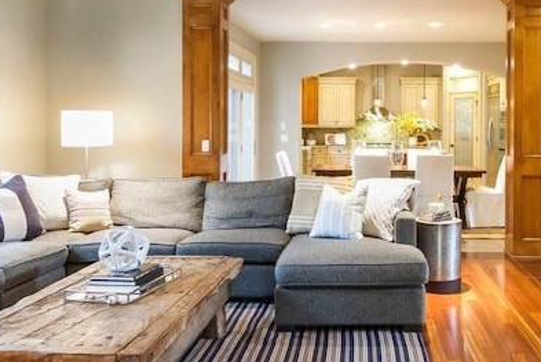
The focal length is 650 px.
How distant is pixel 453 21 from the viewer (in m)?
7.71

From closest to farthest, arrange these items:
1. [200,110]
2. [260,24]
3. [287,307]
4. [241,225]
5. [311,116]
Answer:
[287,307] → [241,225] → [200,110] → [260,24] → [311,116]

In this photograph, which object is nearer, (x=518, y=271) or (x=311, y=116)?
(x=518, y=271)

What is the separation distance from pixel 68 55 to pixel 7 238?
2.43 meters

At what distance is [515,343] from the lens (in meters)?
3.50

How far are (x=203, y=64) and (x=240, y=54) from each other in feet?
8.56

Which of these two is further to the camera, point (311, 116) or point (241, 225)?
point (311, 116)

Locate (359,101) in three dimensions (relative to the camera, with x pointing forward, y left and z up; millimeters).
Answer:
(12566, -1746, 1555)

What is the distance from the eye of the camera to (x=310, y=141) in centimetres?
1246

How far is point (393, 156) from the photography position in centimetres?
783

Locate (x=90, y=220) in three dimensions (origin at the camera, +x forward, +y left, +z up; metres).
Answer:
(4.93, 1.32, -0.30)

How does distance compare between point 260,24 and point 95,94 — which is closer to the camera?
point 95,94

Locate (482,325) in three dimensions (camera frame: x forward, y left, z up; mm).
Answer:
(3878, -1304, -891)

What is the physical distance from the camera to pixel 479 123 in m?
11.2

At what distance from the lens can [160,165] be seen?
6.29 m

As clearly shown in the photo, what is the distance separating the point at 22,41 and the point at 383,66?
7965mm

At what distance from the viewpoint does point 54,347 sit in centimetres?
227

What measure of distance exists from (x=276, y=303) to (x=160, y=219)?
1.59 metres

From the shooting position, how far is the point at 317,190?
4.88m

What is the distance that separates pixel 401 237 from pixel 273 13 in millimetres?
4009

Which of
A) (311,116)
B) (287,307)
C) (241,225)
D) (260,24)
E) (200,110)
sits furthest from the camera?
(311,116)

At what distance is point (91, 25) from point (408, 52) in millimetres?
5068

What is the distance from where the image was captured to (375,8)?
7.02 metres
